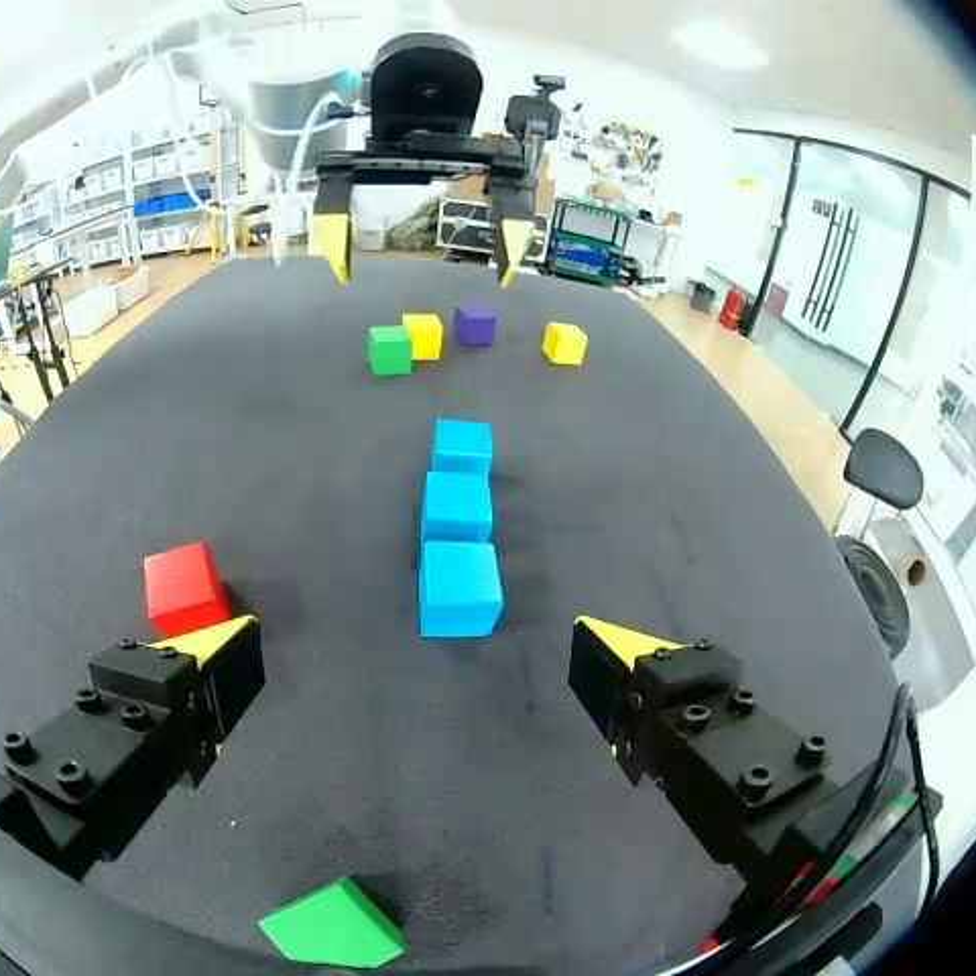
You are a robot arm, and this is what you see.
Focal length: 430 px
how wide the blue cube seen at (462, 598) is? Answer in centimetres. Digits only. 3.1
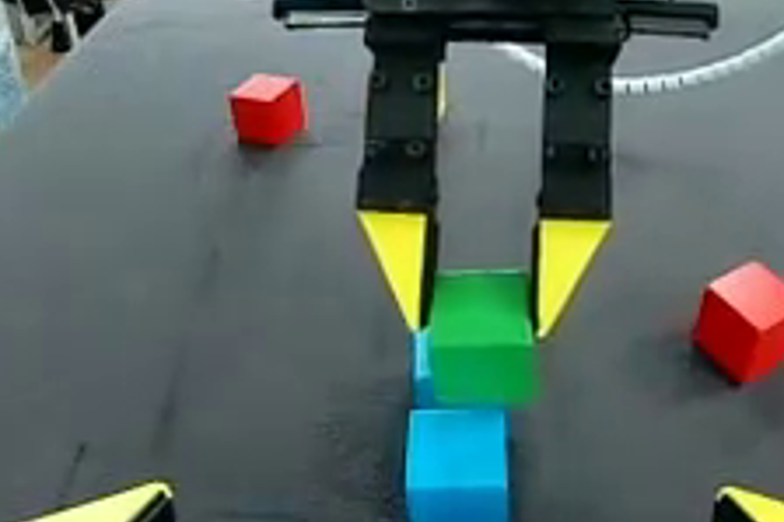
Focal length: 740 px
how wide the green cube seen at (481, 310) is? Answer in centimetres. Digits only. 3.1
